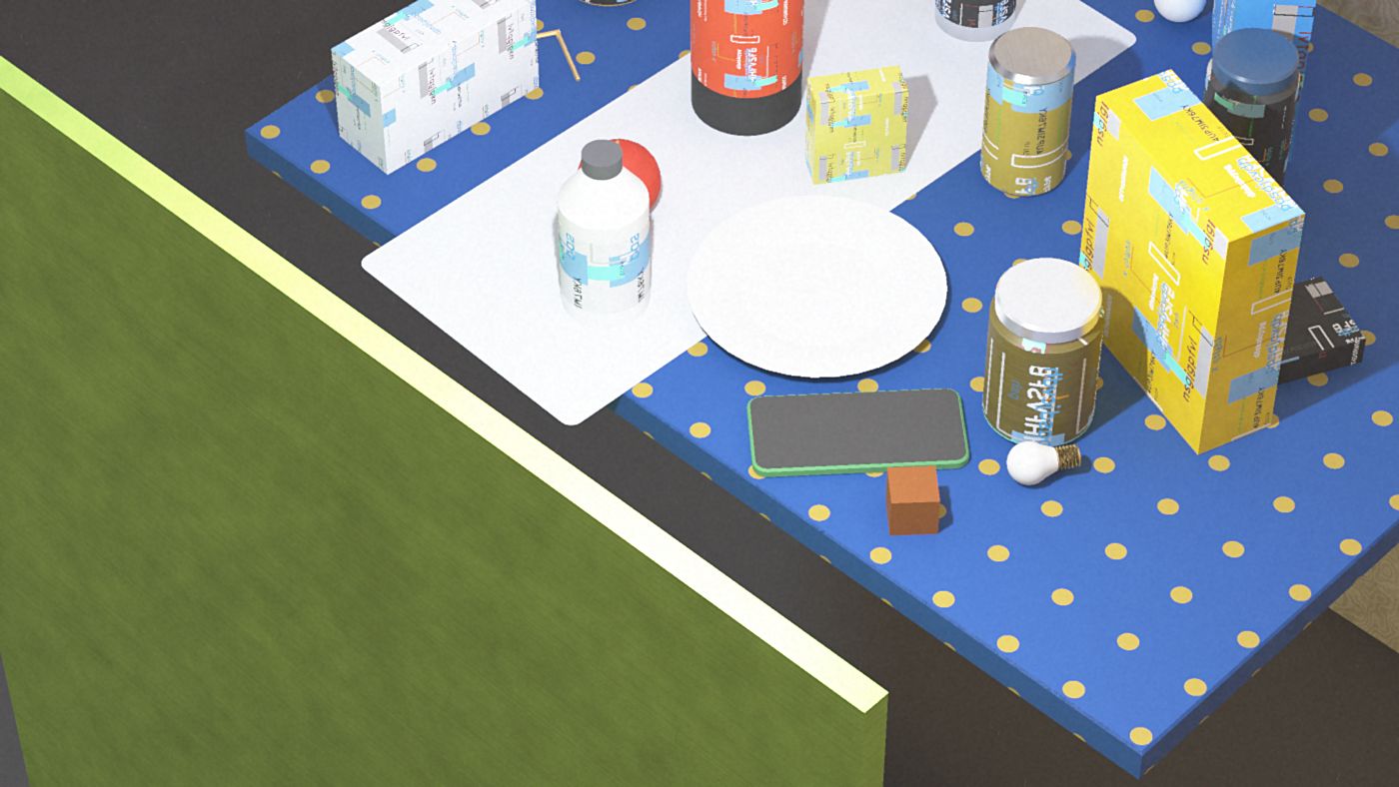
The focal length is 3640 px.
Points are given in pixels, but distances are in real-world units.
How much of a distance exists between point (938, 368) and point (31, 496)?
2.280 feet

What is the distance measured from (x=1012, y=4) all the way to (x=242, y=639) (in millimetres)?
821

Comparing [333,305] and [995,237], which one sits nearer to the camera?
[333,305]

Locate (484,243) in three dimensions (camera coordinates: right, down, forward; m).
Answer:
(-0.164, -0.115, 2.774)

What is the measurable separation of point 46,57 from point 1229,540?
186.4 cm

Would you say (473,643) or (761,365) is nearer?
(473,643)

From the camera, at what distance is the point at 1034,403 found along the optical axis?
258.7 centimetres

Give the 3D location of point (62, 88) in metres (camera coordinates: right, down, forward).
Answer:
(-0.694, -0.333, 3.963)

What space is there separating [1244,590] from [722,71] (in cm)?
60.1

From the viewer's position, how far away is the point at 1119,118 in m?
2.55

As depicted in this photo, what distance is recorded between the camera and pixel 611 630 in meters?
2.20

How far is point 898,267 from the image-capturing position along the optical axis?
8.999 ft

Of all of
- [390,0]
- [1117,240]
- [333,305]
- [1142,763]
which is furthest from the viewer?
[390,0]

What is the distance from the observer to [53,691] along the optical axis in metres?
2.96

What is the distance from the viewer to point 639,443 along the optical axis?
3.59m

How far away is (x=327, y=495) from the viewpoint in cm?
238.8

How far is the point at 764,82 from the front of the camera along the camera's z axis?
9.255 feet
